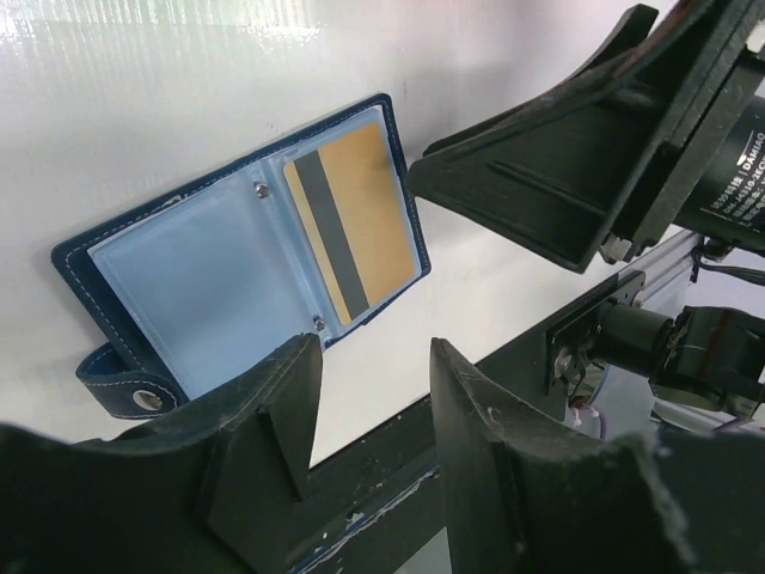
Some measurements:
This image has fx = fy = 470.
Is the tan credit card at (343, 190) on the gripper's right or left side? Left
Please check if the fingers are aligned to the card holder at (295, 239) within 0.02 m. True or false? False
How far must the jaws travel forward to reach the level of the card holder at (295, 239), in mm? 65 mm
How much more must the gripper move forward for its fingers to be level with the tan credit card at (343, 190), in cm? 9 cm
